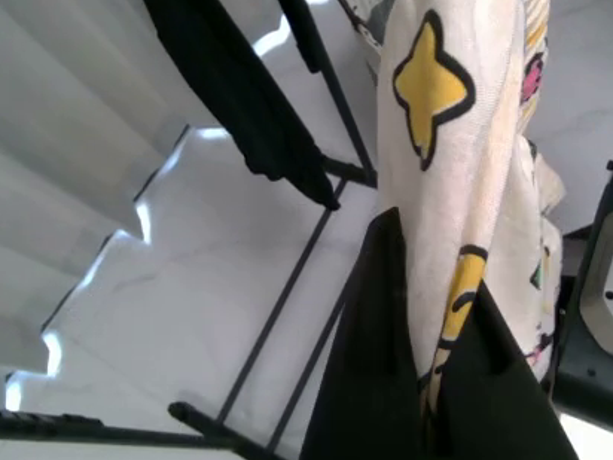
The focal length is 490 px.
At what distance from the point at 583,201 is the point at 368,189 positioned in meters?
0.536

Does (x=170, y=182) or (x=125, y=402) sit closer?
(x=125, y=402)

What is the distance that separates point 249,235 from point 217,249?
0.095 metres

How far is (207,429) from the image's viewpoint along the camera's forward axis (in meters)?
1.130

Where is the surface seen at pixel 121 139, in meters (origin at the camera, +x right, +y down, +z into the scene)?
(-0.510, -0.253, 1.424)

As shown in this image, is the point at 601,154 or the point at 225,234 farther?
the point at 225,234

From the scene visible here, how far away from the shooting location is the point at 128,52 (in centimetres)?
132.3

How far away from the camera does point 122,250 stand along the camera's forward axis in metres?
1.470

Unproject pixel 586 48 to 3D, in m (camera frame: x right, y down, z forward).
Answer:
(0.775, -0.504, 1.252)

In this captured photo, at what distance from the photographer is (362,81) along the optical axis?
145.1 centimetres

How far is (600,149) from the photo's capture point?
1.122 metres

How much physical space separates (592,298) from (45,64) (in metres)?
1.238

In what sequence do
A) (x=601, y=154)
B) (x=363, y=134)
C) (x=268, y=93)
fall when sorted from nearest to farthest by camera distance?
(x=268, y=93) < (x=601, y=154) < (x=363, y=134)

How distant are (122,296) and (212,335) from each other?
31.1cm

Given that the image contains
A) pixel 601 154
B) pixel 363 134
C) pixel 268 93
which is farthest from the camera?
pixel 363 134

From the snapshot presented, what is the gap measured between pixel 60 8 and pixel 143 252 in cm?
63.6

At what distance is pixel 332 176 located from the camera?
53.24 inches

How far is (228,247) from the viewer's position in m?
1.356

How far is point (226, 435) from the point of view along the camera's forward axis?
1.117m

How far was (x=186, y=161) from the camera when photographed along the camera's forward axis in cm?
154.3

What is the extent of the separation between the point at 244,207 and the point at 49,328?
62.8 cm

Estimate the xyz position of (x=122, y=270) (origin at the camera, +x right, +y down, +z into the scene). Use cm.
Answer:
(-51.2, 11.5, 143.5)
